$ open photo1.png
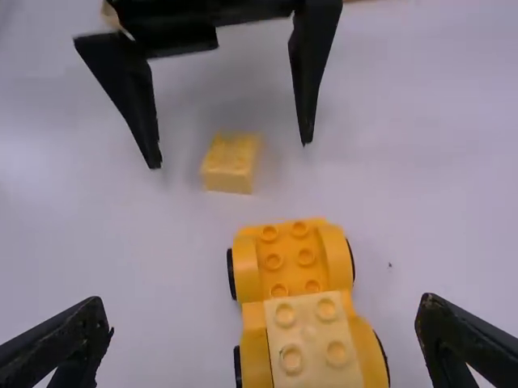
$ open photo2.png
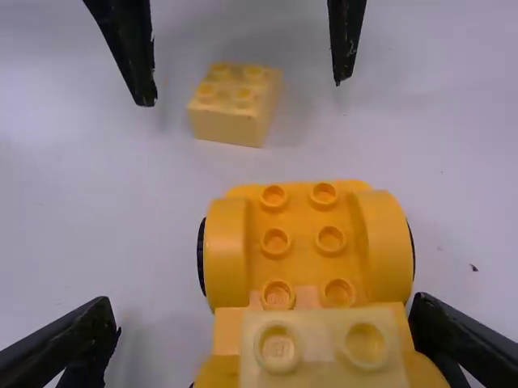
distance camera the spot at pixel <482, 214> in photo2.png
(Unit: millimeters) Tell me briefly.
117 mm or so.
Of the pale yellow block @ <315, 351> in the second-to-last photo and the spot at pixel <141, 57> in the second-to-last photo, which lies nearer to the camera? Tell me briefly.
It's the pale yellow block @ <315, 351> in the second-to-last photo.
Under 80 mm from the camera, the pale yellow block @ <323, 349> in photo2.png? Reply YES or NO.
YES
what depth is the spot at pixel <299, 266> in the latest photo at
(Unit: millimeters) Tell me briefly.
The spot at pixel <299, 266> in the latest photo sits about 88 mm away.
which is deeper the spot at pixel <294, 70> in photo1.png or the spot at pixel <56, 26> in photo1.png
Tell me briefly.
The spot at pixel <56, 26> in photo1.png.
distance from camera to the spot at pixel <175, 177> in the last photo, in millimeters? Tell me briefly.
Close to 140 mm.
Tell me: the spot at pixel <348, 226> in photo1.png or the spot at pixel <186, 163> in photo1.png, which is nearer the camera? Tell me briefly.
Looks like the spot at pixel <348, 226> in photo1.png.
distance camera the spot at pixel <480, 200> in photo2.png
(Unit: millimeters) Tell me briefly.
It's about 121 mm away.
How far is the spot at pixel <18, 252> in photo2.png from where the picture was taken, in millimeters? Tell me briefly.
Roughly 125 mm from the viewpoint.
